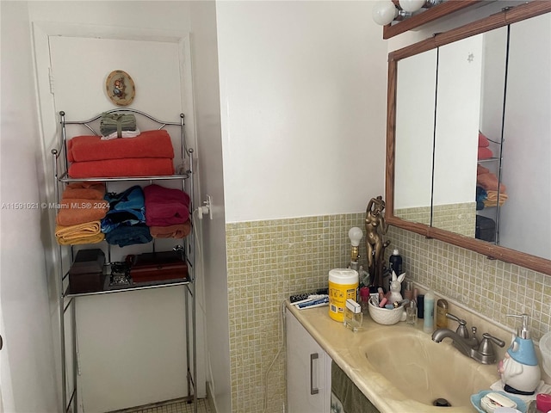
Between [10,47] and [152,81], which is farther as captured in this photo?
[152,81]

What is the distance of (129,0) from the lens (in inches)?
80.1

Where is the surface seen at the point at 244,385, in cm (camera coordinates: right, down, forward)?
(-13, 74, 170)

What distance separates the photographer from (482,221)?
117cm

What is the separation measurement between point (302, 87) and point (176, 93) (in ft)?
2.85

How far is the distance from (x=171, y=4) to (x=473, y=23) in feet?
5.00

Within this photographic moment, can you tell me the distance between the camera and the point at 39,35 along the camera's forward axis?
1937 mm

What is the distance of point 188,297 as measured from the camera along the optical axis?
7.59 feet

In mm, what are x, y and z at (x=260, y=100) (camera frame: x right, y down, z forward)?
(-57, -402, 1561)

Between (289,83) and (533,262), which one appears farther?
(289,83)

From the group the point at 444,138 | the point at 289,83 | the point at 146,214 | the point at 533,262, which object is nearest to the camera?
the point at 533,262

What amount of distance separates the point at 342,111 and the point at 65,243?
1318mm

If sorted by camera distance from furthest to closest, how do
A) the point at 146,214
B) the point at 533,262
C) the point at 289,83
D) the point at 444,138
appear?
the point at 146,214 > the point at 289,83 > the point at 444,138 > the point at 533,262

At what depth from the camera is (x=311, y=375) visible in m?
1.44

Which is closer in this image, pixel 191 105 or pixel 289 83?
pixel 289 83

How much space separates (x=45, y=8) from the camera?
6.29ft

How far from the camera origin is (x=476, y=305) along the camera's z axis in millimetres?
1300

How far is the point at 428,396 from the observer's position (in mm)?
1268

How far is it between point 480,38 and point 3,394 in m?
1.70

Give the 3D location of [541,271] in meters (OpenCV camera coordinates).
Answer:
(0.63, 0.16, 0.98)

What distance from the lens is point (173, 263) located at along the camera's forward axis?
202 centimetres

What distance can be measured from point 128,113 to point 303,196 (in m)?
1.06

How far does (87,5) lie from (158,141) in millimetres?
762
